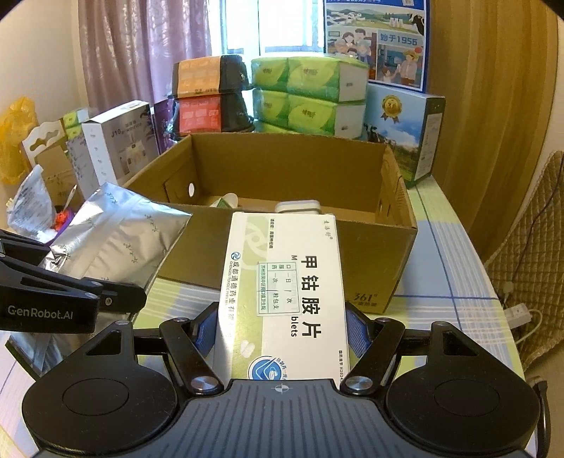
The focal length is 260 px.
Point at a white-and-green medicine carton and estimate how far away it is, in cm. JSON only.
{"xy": [286, 296], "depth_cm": 12.9}
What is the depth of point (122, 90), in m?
1.268
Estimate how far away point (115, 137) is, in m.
0.441
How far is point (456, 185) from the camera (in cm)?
64.2
